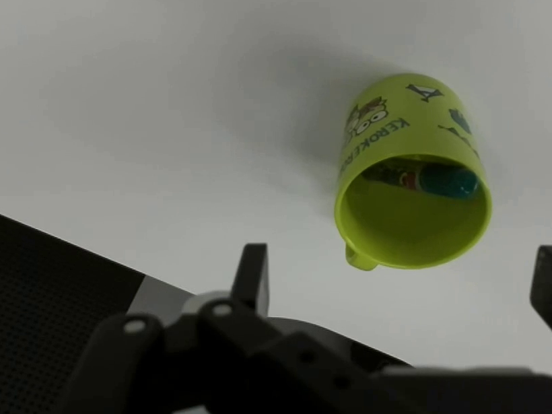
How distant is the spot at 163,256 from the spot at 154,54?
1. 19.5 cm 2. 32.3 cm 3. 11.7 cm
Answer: 1
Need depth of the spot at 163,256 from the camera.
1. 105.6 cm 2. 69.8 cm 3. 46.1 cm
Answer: 3
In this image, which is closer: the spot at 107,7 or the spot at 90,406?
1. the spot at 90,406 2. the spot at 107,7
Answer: 1
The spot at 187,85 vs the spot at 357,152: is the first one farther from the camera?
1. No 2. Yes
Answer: 2
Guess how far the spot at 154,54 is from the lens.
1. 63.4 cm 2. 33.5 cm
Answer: 2
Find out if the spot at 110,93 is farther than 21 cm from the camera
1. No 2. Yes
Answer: 2
